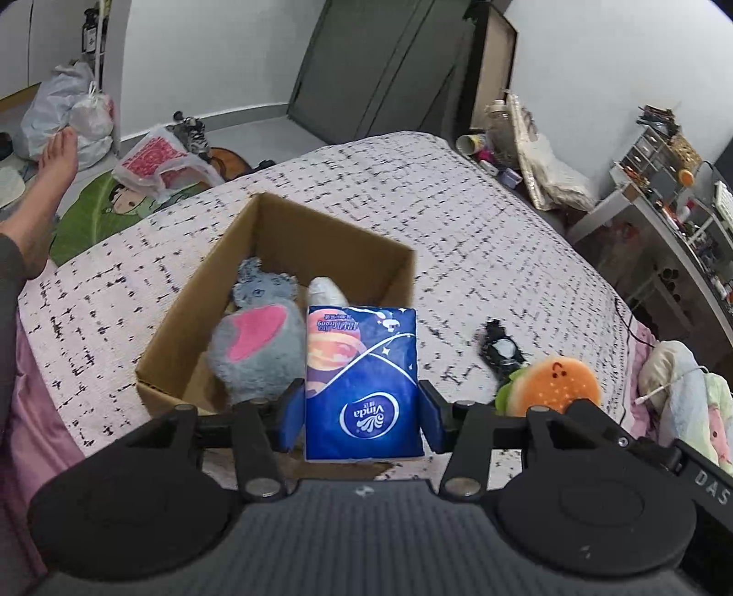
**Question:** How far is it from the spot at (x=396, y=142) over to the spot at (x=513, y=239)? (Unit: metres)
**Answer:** approx. 0.304 m

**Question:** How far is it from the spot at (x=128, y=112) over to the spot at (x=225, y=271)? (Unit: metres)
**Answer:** approx. 1.152 m

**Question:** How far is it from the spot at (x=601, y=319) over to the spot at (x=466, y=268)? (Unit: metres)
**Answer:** approx. 0.313 m

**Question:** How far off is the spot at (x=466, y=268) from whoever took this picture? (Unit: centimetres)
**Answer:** approx. 46.4 cm

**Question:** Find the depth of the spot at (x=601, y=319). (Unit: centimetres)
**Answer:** approx. 52.0 cm

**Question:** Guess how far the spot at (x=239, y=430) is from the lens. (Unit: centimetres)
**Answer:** approx. 8.1 cm

